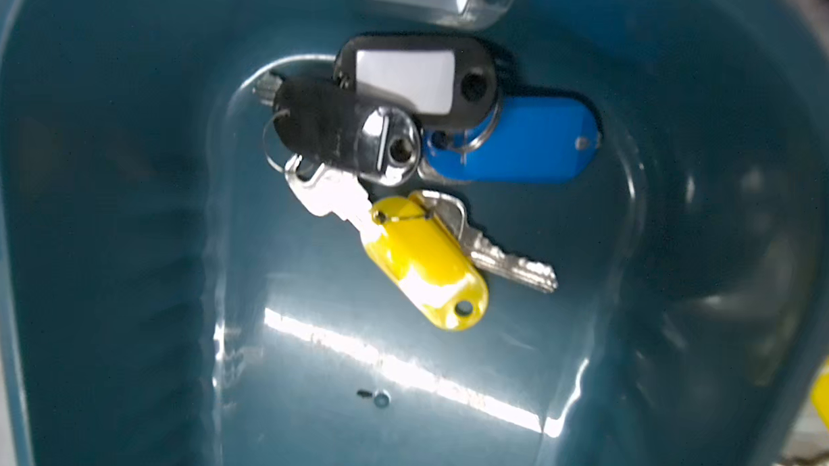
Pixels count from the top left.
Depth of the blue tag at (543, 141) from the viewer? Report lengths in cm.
12.6 cm

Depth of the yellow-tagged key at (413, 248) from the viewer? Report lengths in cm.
14.0 cm

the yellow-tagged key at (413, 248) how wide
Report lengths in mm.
22 mm

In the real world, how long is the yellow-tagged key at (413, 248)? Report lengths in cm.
4.8 cm

